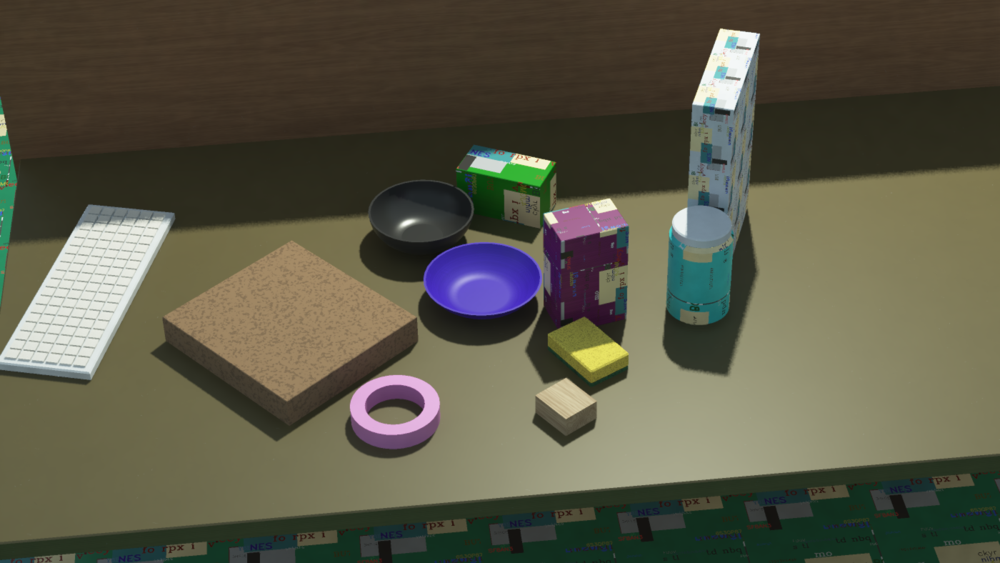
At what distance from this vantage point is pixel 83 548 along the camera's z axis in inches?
96.52

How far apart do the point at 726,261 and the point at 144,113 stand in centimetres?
93.0

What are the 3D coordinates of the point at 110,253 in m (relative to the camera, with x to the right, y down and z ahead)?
(-0.544, -0.039, 2.849)

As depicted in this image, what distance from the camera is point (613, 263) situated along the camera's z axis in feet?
8.78

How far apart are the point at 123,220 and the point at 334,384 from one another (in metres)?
0.49

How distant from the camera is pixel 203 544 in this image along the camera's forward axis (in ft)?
10.78

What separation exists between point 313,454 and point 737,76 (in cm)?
73.8

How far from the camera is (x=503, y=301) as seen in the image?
9.090 ft

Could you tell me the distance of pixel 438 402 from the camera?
2580mm

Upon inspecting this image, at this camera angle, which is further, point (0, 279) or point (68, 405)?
point (0, 279)

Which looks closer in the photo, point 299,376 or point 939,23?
point 299,376

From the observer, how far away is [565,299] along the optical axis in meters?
2.68

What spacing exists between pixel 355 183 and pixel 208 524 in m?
0.71

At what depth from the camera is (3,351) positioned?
8.830 feet

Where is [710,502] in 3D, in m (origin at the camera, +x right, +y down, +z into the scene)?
(0.344, 0.362, 3.341)

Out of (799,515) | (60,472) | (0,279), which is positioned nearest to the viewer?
(60,472)

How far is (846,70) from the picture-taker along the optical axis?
10.260ft
